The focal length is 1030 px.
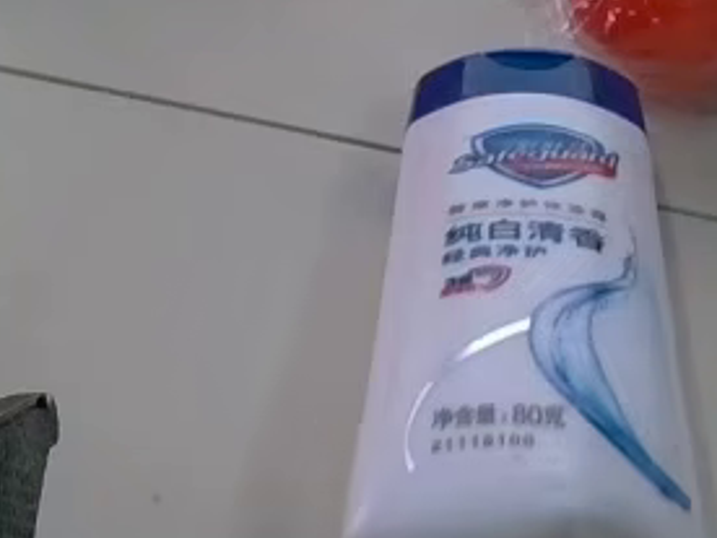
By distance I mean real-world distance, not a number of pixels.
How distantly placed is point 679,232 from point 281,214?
80mm

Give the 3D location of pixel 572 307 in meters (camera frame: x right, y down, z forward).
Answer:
(0.030, 0.006, 0.146)

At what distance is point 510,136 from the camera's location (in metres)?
0.183

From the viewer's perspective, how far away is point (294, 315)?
0.594ft

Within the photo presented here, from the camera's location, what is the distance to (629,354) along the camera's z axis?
14.3 centimetres

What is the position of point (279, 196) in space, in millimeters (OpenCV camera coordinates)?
(-16, -15, 212)

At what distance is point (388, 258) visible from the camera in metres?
0.184

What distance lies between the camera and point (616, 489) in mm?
124

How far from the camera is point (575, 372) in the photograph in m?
0.136

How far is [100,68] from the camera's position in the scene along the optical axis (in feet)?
0.833

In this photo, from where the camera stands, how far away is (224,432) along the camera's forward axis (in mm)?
156

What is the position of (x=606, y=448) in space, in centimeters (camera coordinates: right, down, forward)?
(3.1, 2.2, 12.8)

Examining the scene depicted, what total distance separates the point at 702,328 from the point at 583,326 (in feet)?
0.170

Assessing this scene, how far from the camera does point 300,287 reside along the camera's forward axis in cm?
18.8
